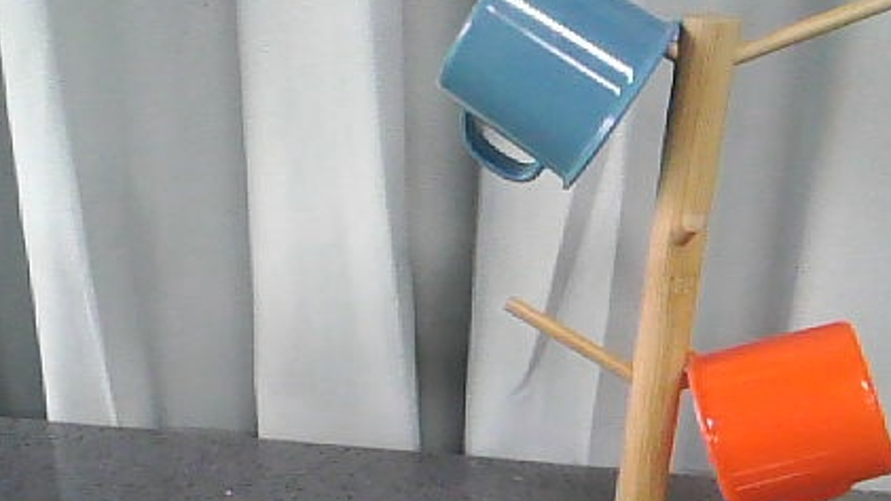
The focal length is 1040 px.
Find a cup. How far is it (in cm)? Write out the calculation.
Pixel: (553, 53)
Opposite edges: (465, 25), (619, 118)
Apparent span = √((619 - 465)² + (118 - 25)²) = 180 px
Real span ≈ 6.7 cm
Distance = focal length · real span / apparent span = 1040 · 6.7 / 180 = 38.7 cm
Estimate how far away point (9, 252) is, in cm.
65.7
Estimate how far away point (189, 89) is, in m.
0.597
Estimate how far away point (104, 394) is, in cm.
65.7
